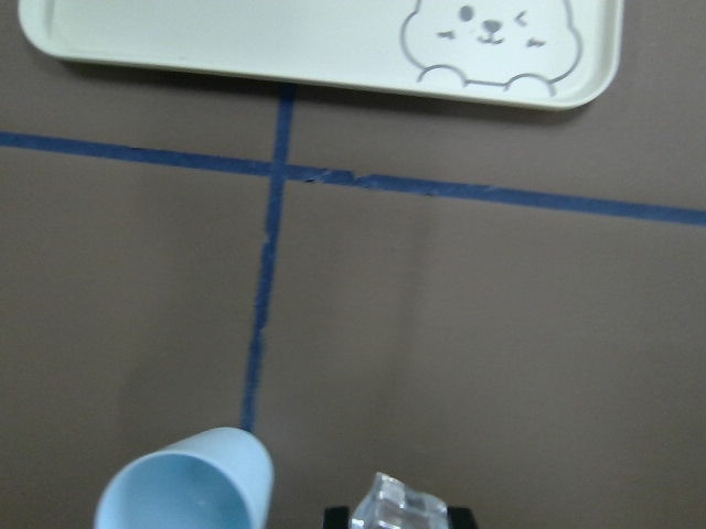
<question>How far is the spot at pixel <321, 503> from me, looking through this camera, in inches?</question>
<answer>The camera is 12.4 inches from the spot at pixel <321, 503>.</answer>
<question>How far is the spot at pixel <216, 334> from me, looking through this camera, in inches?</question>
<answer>The camera is 12.7 inches from the spot at pixel <216, 334>.</answer>
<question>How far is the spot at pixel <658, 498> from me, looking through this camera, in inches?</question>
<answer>The camera is 12.0 inches from the spot at pixel <658, 498>.</answer>
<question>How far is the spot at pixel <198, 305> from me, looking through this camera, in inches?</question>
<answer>The camera is 12.8 inches from the spot at pixel <198, 305>.</answer>
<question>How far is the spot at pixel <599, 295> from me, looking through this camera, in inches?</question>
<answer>The camera is 12.3 inches from the spot at pixel <599, 295>.</answer>
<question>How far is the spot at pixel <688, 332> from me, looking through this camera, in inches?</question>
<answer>The camera is 12.2 inches from the spot at pixel <688, 332>.</answer>
